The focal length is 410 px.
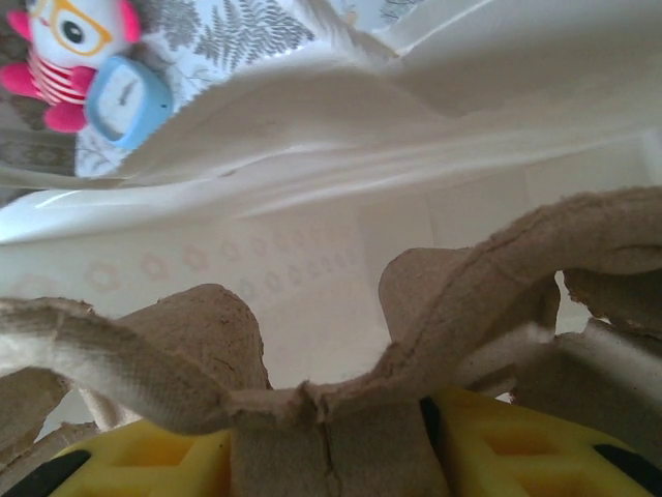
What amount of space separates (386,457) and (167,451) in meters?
0.04

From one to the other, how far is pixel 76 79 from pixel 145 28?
0.10 metres

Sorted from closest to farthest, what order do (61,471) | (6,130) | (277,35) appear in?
1. (61,471)
2. (277,35)
3. (6,130)

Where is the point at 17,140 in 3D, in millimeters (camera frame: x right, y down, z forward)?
(-454, -154, 571)

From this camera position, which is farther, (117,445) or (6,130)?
(6,130)

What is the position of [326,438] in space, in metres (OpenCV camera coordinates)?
(-0.001, 0.032, 0.068)

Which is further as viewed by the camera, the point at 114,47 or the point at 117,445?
the point at 114,47

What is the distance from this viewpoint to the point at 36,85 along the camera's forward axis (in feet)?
1.64

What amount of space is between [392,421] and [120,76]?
514 millimetres

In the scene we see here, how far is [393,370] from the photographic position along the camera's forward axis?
0.229 feet

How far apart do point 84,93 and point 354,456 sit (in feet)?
1.84

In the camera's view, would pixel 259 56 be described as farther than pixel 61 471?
Yes

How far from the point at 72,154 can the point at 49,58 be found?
0.21 m

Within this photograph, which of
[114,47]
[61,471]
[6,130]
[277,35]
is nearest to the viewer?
[61,471]

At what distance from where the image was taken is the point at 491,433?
71 millimetres

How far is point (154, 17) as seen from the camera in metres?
0.47

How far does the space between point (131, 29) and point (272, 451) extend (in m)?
0.52

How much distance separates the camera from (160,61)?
1.541 feet

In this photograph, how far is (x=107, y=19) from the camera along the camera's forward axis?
1.432ft

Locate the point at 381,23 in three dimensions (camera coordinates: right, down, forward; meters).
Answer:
(0.039, -0.186, 0.332)

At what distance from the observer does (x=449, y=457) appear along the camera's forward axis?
0.07 metres

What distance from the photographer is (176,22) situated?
0.45m

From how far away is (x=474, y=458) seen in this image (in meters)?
0.06
